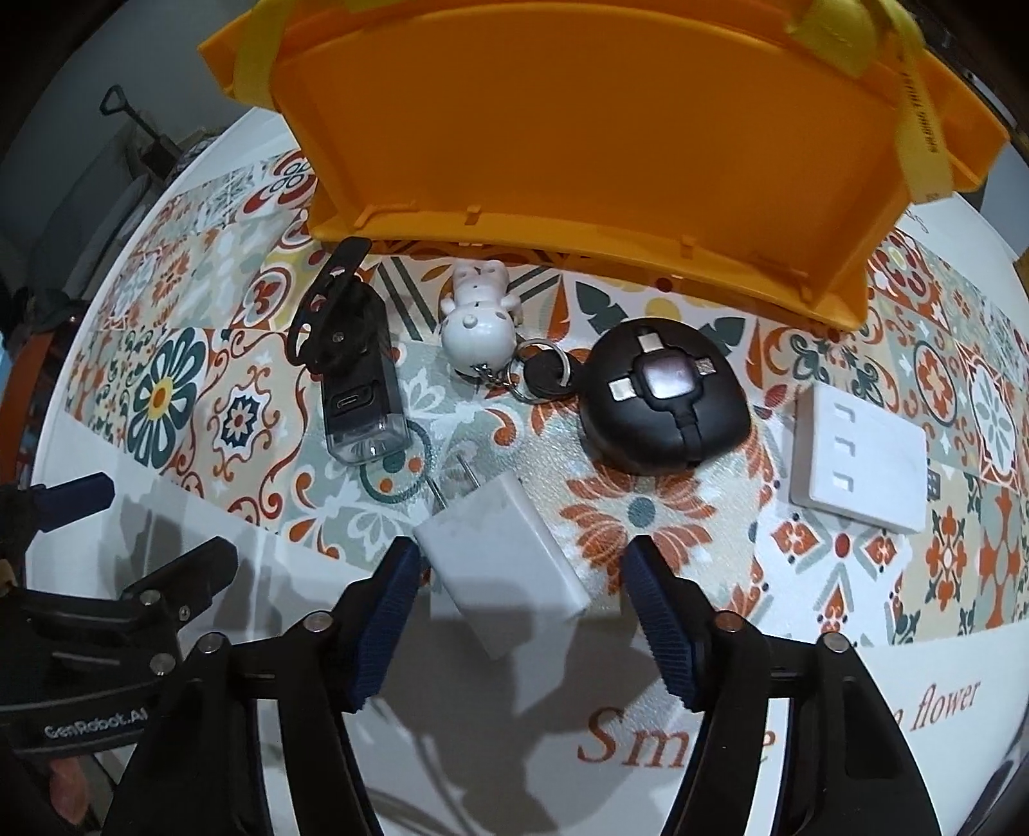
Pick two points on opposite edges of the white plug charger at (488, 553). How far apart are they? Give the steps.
Physical size ≈ 3.5 cm
Edge pixels: (441, 583), (543, 521)
Apparent size = √((543 − 441)² + (583 − 521)²) = 119 px
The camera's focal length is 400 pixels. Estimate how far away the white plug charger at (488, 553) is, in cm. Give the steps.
Distance = focal length × physical size / apparent size = 400 × 3.5 / 119 = 11.8 cm
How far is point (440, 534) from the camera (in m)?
0.112
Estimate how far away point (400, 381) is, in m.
0.154
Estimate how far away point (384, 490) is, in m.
0.141
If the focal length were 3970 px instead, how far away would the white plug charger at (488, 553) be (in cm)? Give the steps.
Distance = focal length × physical size / apparent size = 3970 × 3.5 / 119 = 116.8 cm
